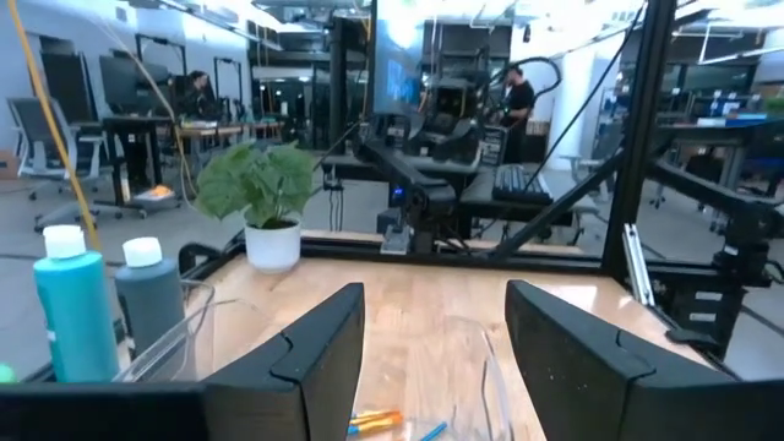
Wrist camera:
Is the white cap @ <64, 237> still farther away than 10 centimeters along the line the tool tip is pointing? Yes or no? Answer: Yes
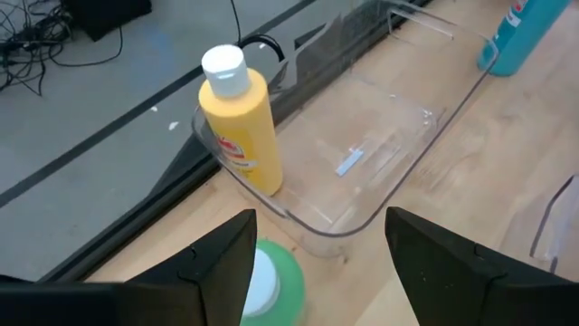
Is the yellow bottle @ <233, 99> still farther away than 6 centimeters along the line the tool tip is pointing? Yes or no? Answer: Yes
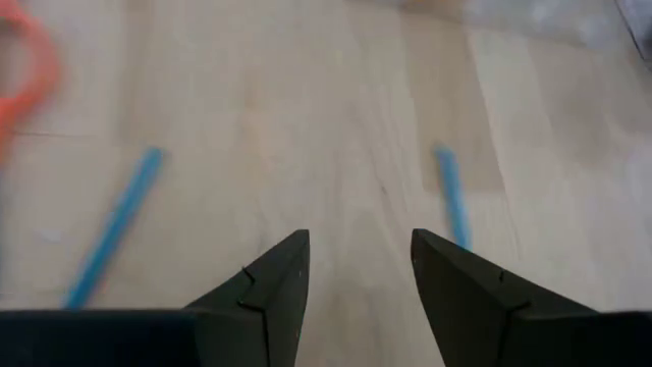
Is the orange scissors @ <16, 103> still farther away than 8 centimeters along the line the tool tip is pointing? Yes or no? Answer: No
